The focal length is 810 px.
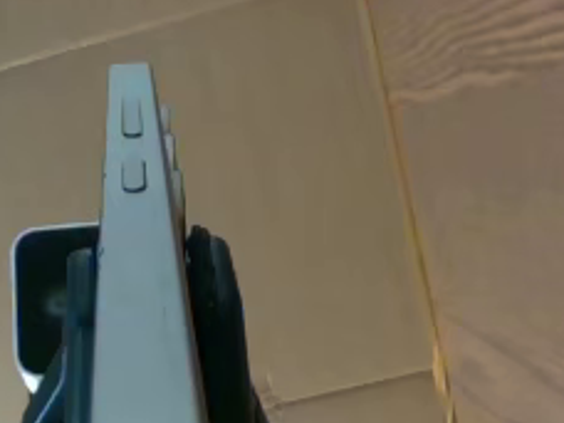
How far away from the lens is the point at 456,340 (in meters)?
0.740

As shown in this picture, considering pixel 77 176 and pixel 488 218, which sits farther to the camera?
pixel 77 176

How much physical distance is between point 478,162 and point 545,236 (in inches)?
3.86

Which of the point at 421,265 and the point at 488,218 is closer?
the point at 488,218

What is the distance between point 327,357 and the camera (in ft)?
2.614

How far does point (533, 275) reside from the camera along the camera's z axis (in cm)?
53.2

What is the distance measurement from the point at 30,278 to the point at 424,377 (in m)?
0.655

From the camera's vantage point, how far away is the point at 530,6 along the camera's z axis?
1.478ft

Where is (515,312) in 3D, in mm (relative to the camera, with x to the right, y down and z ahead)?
(155, 70, 576)

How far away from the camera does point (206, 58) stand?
763mm

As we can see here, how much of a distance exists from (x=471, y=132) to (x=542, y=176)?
10.4 cm

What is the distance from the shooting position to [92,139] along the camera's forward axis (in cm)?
75.7

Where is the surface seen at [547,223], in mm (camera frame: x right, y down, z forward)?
(147, 9, 489)

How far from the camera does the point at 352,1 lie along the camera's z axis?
774mm

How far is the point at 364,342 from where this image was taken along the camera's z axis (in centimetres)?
79.9

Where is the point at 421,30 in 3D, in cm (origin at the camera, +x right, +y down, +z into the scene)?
(9.8, -13.0, 63.0)

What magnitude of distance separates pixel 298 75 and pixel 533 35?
34.0 centimetres

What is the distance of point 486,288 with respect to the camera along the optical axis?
62.3cm

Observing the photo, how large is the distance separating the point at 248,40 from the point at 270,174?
0.124 meters

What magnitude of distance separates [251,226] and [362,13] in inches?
8.55

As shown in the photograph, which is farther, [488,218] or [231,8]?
[231,8]
